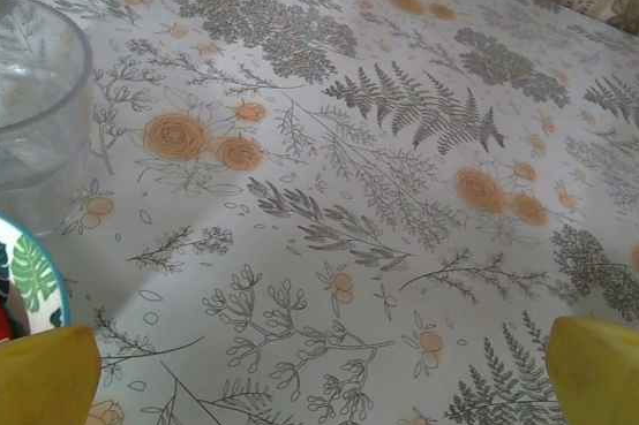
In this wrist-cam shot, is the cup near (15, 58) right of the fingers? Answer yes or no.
No
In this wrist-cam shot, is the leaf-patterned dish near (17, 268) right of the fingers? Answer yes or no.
No
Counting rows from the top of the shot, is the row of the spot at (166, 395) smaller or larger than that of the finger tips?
Larger
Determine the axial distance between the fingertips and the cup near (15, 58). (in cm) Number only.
13.8
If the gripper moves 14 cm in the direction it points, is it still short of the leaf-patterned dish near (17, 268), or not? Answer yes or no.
No
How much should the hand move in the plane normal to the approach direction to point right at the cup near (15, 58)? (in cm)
left 13.9, up 3.3
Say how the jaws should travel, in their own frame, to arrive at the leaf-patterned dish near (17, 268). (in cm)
left 11.4, down 3.2, forward 6.8
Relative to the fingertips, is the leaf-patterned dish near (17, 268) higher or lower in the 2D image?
Higher
